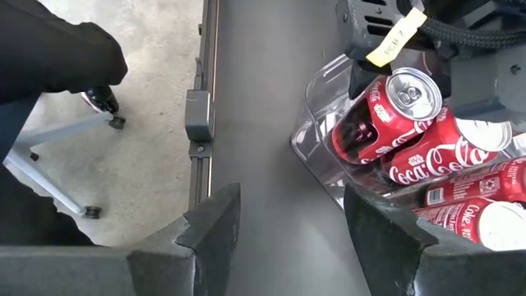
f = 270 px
If the red soda can at (494, 182) were pushed toward the left edge of the photo, would it get horizontally farther from the red cola can at (395, 109)? Answer: no
If the red cola can at (395, 109) tows the red soda can at (494, 182) behind it, which way is the pair heading in the image, right or left? Answer: left
Should an alarm that triggers when the red Coca-Cola can at (461, 143) is right of the gripper in the camera view stay silent? Answer: no
If pixel rows were numbered from the bottom of the photo upward, which of the red soda can at (494, 182) or the red cola can at (395, 109) would sit on a lower-numbered row? Answer: the red soda can
